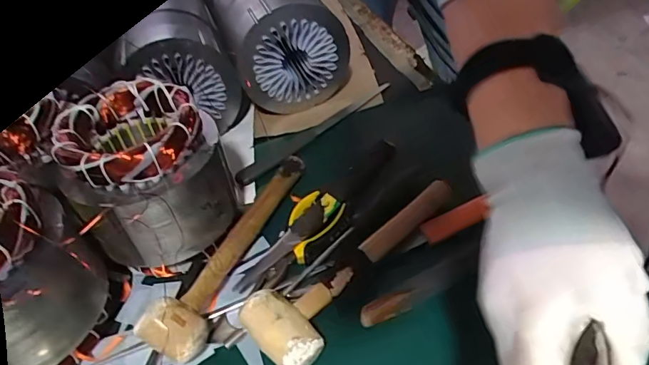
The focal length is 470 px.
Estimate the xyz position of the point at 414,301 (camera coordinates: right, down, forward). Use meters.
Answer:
(0.081, 0.108, 0.424)

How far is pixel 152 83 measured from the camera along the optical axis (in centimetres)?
45.3

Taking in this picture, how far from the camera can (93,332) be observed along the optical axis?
0.44m

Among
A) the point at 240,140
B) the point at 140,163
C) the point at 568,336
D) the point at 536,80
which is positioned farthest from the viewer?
the point at 240,140

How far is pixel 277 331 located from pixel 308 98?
1.270 feet

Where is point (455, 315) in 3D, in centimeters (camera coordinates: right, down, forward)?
(11.9, 12.1, 42.3)

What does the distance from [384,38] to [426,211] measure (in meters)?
0.44

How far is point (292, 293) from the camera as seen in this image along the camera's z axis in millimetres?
458

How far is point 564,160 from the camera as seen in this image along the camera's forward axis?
25.7cm

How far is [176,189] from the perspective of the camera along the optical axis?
1.365ft

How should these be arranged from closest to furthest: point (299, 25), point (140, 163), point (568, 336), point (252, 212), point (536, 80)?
point (568, 336)
point (536, 80)
point (140, 163)
point (252, 212)
point (299, 25)

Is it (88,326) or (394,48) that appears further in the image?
(394,48)

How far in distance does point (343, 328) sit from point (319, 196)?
156mm

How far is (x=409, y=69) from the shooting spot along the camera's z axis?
0.76m

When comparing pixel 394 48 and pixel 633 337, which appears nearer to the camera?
pixel 633 337

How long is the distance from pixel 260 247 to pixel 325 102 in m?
0.27

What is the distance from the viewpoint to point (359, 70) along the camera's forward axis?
2.378 ft

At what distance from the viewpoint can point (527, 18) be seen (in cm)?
29.0

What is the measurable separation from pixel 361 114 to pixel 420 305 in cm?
32.0

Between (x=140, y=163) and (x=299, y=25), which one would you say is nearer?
(x=140, y=163)

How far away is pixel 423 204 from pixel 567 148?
0.24 meters

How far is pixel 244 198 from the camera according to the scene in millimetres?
565

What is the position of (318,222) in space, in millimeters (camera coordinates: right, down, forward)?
(-6, 43, 497)
